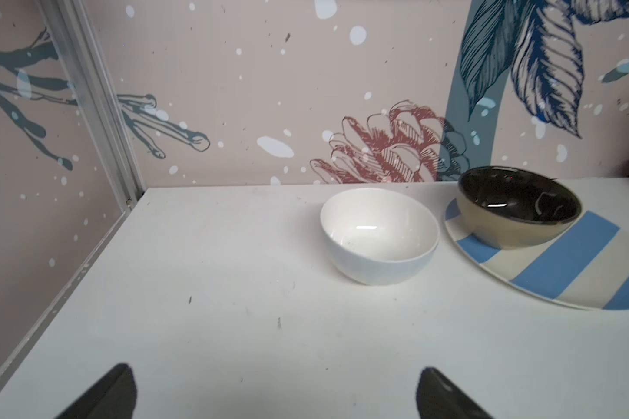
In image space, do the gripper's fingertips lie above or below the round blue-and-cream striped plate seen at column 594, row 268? below
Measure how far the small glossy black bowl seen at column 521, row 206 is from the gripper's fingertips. approximately 39.6 centimetres
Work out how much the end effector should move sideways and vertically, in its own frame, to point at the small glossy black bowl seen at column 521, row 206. right 29.5 centimetres and down 6.5 centimetres
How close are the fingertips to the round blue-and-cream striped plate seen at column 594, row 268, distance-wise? approximately 40.6 centimetres
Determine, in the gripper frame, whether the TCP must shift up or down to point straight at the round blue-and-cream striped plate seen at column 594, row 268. down
